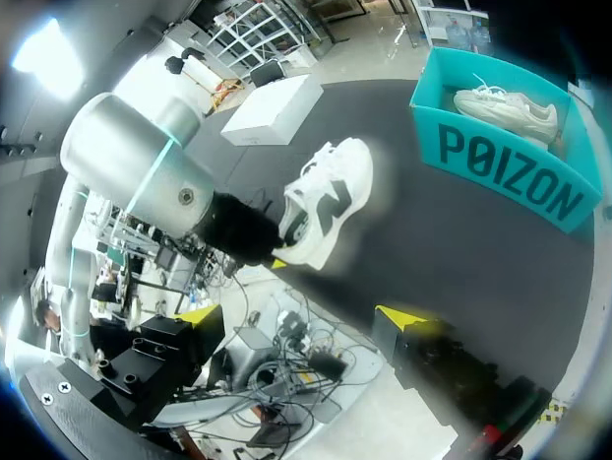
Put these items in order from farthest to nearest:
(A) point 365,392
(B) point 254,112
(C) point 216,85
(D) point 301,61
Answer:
(C) point 216,85 > (D) point 301,61 > (A) point 365,392 > (B) point 254,112

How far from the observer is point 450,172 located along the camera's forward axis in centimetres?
34.3

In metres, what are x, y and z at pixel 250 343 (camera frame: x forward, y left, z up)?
(1.024, 0.313, -0.640)

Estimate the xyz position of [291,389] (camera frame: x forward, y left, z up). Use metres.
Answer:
(0.924, 0.075, -0.903)

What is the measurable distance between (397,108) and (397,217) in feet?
1.10

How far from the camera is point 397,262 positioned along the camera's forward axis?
13.95 inches

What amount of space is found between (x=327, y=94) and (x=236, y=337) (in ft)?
4.23

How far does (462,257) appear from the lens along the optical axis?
11.30 inches

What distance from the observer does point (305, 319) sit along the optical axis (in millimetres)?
1092

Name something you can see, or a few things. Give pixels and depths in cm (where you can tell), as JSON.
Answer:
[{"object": "held sneaker", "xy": [328, 202], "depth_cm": 35.0}, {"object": "shoebox", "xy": [505, 172]}]

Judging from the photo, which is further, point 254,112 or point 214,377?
point 214,377

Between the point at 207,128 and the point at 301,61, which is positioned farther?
the point at 301,61

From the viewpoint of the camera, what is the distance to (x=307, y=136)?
2.023 ft

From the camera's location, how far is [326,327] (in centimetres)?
102.0

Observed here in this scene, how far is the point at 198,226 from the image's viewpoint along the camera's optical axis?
0.22 m

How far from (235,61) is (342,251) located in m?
5.54

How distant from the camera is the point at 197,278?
1.95m

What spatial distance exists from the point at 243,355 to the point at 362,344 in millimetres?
651
